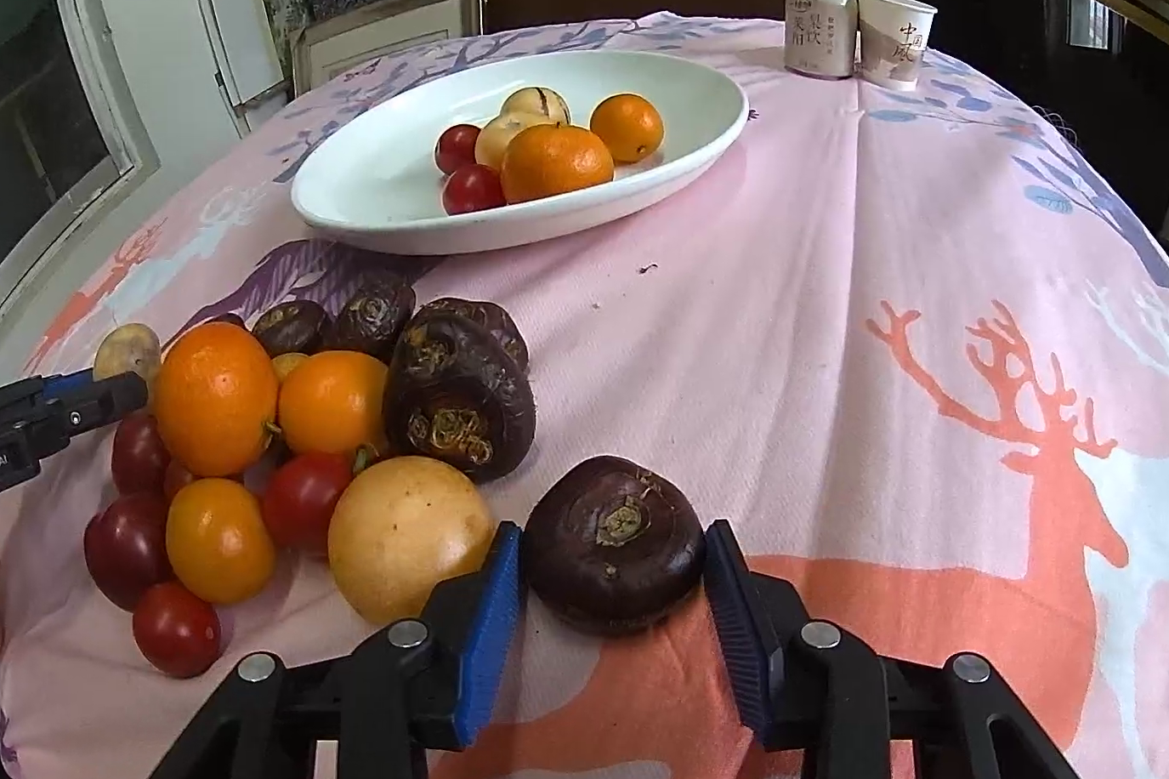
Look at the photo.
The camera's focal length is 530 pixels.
If the dark brown fruit near x=610, y=551 stays put and the pale yellow round fruit near x=411, y=524 is nudged so they separate, which way is the pale yellow round fruit near x=411, y=524 nudged, left or right, as the camera sees it? Left
From the viewpoint of someone looking back toward the camera, is the dark brown fruit near x=610, y=551 right of the paper cup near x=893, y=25? Yes
Suppose the paper cup is rotated so it points at the pale yellow round fruit near x=411, y=524. Does it then point left or right in the camera's view? Left
If the photo is revealed on screen with a downward wipe, which of the dark brown fruit near x=610, y=551 or the paper cup shows up first? The paper cup
